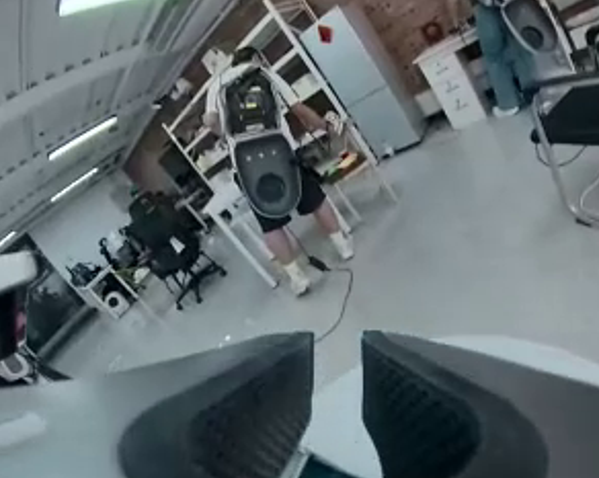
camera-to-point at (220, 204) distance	2.35 m
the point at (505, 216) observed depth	1.34 m
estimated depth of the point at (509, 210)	1.34 m
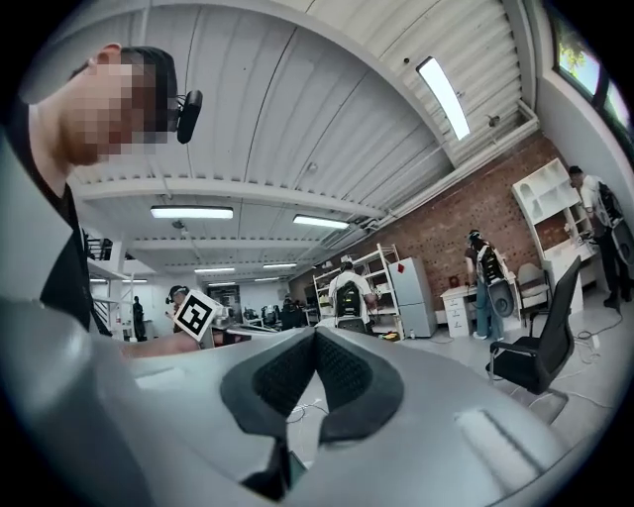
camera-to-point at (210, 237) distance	3.00 m
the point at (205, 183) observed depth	1.58 m
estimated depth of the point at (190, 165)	1.33 m
